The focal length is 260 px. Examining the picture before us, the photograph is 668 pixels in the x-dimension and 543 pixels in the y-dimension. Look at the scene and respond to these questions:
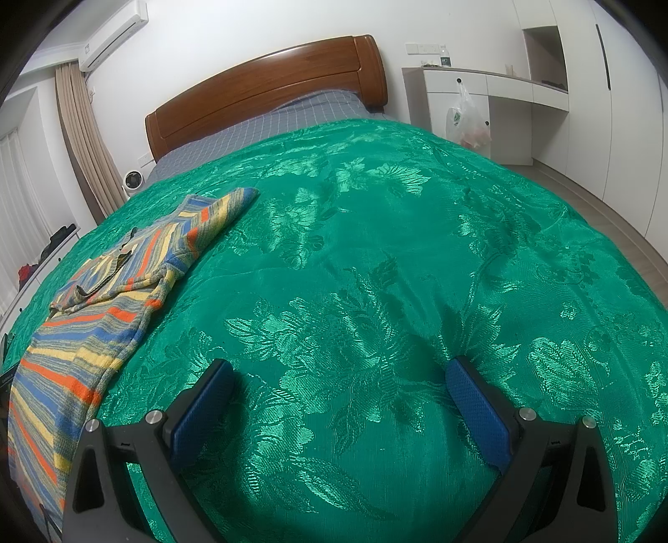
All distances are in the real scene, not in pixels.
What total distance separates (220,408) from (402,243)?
137mm

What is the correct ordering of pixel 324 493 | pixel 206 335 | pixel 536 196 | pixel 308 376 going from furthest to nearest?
pixel 536 196, pixel 206 335, pixel 308 376, pixel 324 493

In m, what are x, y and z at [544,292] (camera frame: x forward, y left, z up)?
(0.104, -0.110, -0.003)

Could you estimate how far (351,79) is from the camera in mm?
1260

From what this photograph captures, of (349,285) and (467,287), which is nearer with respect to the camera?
(467,287)

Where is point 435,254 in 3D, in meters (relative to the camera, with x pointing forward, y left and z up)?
(0.143, -0.058, 0.019)

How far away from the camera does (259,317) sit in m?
0.137

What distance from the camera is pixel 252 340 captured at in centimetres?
12.6

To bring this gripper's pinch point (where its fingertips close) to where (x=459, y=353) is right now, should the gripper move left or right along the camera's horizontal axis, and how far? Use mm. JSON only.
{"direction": "right", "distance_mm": 51}

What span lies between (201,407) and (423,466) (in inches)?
3.14

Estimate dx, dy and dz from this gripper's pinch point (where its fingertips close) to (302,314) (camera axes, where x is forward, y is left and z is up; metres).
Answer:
(0.004, 0.019, 0.022)

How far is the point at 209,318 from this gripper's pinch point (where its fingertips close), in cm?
8.3

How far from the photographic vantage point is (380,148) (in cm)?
31.6

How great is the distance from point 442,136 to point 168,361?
1592 millimetres

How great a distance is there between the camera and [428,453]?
0.071 metres

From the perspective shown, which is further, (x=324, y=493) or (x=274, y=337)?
(x=274, y=337)

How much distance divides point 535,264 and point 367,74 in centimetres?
176.5

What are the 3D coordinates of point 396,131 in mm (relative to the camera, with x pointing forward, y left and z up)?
(382, -103, 272)

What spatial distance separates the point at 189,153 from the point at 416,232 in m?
1.666

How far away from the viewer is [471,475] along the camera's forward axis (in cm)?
6.1

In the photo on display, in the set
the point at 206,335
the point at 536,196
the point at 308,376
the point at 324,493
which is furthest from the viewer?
the point at 536,196

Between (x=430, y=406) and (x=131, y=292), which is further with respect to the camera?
(x=131, y=292)

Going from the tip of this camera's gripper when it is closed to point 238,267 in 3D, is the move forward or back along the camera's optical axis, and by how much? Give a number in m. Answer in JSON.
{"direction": "forward", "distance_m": 0.053}

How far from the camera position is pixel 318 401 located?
9.6cm

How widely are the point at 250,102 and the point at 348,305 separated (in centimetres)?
182.8

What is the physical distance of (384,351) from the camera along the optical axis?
0.107 meters

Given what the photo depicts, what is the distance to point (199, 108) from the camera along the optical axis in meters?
1.331
